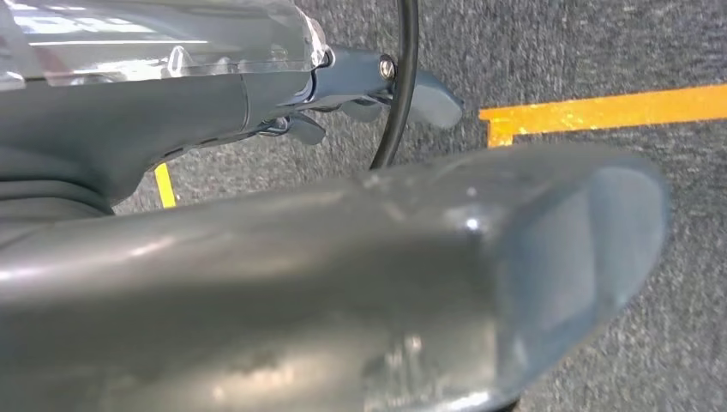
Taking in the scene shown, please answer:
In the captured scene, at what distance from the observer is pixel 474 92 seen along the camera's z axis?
610mm

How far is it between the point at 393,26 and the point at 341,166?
0.27 metres

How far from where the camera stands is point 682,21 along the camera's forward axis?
49.4cm

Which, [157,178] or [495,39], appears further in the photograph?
[157,178]

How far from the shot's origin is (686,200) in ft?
1.85

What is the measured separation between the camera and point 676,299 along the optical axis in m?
0.62

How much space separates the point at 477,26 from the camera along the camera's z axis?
1.890 ft

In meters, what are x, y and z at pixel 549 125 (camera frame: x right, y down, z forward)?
(0.297, -0.133, 0.589)

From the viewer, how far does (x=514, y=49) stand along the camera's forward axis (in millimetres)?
570

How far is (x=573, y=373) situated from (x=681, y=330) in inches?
8.06

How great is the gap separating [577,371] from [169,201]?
987mm

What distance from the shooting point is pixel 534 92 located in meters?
0.58

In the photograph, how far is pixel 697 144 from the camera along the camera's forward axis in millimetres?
534

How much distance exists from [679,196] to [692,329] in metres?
0.24

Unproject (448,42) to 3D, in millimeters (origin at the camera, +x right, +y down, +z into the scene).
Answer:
(138, -269, 599)

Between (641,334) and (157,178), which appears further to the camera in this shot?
(157,178)

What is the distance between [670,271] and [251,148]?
2.638ft

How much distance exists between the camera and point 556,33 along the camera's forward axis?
21.46 inches

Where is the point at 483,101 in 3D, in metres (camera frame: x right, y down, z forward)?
(0.197, -0.177, 0.611)

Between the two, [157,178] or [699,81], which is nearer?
[699,81]

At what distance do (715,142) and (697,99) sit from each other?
0.07m
